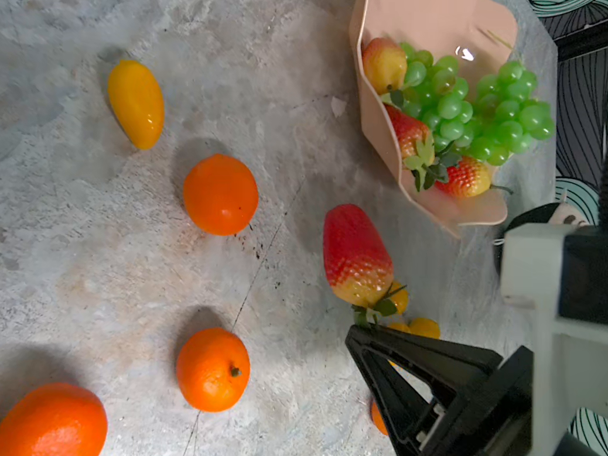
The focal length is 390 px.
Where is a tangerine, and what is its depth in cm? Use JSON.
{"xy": [221, 189], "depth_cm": 20.9}
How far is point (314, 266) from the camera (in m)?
0.293
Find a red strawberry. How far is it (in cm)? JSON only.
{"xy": [358, 260], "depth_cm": 23.9}
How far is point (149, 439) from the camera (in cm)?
21.3
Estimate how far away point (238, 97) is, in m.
0.253
